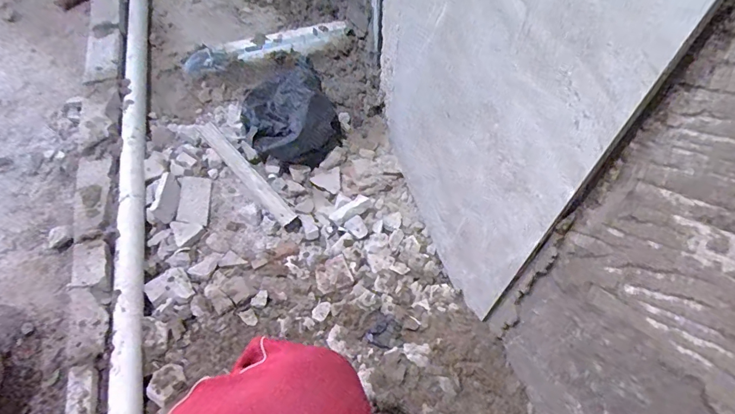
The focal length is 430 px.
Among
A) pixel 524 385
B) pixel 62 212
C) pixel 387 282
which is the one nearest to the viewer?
pixel 524 385

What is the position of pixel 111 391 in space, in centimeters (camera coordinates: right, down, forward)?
(-40.2, 29.0, 68.0)

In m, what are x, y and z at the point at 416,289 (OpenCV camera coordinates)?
(0.089, 0.148, 0.782)

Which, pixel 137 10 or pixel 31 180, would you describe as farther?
pixel 137 10

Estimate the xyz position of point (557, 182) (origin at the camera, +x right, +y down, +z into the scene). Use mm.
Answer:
(185, -24, 422)

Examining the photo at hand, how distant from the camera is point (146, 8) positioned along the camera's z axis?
1357mm

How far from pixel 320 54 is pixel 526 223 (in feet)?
2.707

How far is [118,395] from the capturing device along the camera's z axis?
0.682 metres

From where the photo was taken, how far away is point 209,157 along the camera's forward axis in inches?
38.48

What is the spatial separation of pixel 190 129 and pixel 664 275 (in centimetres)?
98.2

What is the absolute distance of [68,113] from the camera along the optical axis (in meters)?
1.088

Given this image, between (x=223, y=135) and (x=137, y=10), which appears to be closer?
(x=223, y=135)

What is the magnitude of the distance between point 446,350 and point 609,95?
450mm

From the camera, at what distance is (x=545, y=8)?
384 millimetres

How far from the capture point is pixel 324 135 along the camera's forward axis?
949 mm

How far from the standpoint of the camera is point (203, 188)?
93.4 centimetres

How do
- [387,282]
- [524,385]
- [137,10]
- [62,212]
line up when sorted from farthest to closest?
[137,10] > [62,212] > [387,282] > [524,385]

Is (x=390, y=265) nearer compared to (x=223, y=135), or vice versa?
(x=390, y=265)

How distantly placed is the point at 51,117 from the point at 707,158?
4.383 ft

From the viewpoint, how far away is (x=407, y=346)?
2.189ft

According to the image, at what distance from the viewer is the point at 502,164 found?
51.3cm

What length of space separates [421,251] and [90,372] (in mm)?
597

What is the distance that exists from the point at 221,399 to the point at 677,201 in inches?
14.93
